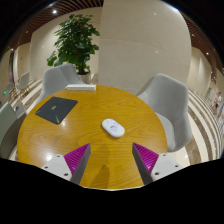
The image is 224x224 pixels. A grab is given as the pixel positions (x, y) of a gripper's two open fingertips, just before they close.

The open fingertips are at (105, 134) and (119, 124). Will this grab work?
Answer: Yes

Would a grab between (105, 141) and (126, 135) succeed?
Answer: No

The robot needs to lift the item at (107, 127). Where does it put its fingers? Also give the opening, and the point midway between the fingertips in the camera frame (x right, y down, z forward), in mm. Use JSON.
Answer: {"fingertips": [[108, 138], [123, 126]], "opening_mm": 87, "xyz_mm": [17, 82, 341]}

